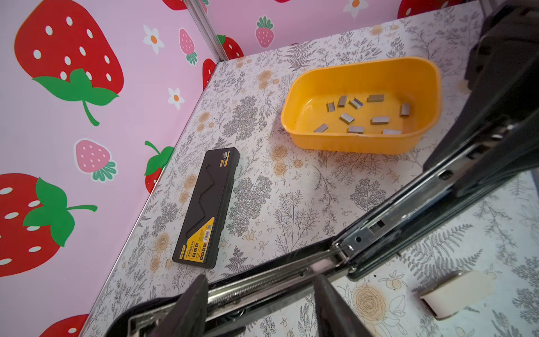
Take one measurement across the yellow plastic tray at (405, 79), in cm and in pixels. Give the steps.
Actual size ≈ 17.0 cm
Edges: (356, 63), (366, 152)
Size in pixels = √((366 - 356)² + (152 - 63)²) = 90 px
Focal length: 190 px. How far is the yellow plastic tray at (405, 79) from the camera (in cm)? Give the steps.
Distance from the camera = focal length × actual size / size in pixels = 190 × 17.0 / 90 = 35.9 cm
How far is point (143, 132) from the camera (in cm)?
52.5
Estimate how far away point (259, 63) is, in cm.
61.5
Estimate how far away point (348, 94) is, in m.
0.41
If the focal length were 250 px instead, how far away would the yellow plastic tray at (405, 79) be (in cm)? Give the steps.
Distance from the camera = focal length × actual size / size in pixels = 250 × 17.0 / 90 = 47.2 cm
